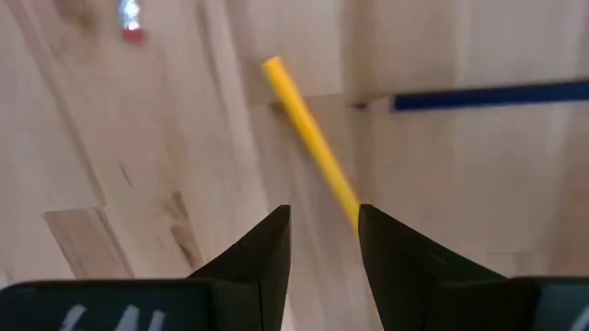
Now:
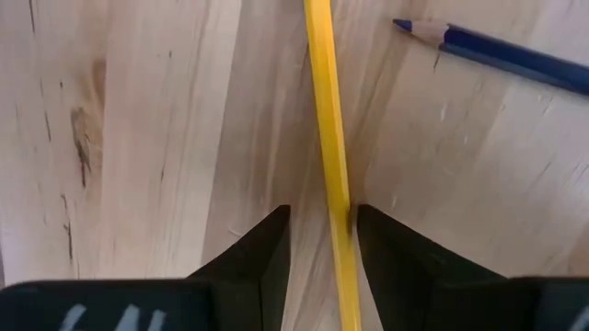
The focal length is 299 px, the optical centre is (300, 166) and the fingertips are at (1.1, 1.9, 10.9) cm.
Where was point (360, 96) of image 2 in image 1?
[353, 160]
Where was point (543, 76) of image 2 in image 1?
[478, 104]
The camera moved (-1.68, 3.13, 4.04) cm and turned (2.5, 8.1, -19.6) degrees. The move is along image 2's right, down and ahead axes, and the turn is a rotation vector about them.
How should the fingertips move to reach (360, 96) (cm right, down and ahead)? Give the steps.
Match in image 1: (353, 160)
Lens distortion: small
Without the rotation = (353, 160) rotated by (-2.5, -8.1, 19.6) degrees = (308, 184)
Parallax in y = 184 − 96 = 88 px
Pixels from centre = 184 − 166 = 18 px
Depth = (focal length × move down − pixels from centre × move ahead) / parallax = (299 × 3.13 − 18 × 4.04) / 88 = (935.87 − 72.72) / 88 = 863.15 / 88 = 9.8 cm
Right of the camera = (x − centre x) × depth / focal length = (360 − 300) × 9.8 / 299 = 2.0 cm
Down from the camera = (y − centre y) × depth / focal length = (96 − 166) × 9.8 / 299 = -2.3 cm
From the fingertips = (right, down, depth) − fingertips = (2.0, -2.3, 9.8) − (1.1, 1.9, 10.9) = (0.9, -4.2, -1.1) cm
Between the fingers? no
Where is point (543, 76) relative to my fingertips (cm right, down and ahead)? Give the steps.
Match in image 1: (478, 104)
Lens distortion: small
Without the rotation = (478, 104) rotated by (-2.5, -8.1, 19.6) degrees = (432, 173)
Parallax in x = 432 − 543 = -111 px
Pixels from centre = 432 − 300 = 132 px
Depth = (focal length × move right − pixels from centre × move ahead) / parallax = (299 × (-1.68) − 132 × 4.04) / (-111) = (-502.32 − 533.28) / (-111) = -1035.6 / (-111) = 9.3 cm
Right of the camera = (x − centre x) × depth / focal length = (543 − 300) × 9.3 / 299 = 7.6 cm
Down from the camera = (y − centre y) × depth / focal length = (76 − 166) × 9.3 / 299 = -2.8 cm
From the fingertips = (right, down, depth) − fingertips = (7.6, -2.8, 9.3) − (1.1, 1.9, 10.9) = (6.5, -4.7, -1.6) cm
Between the fingers? no
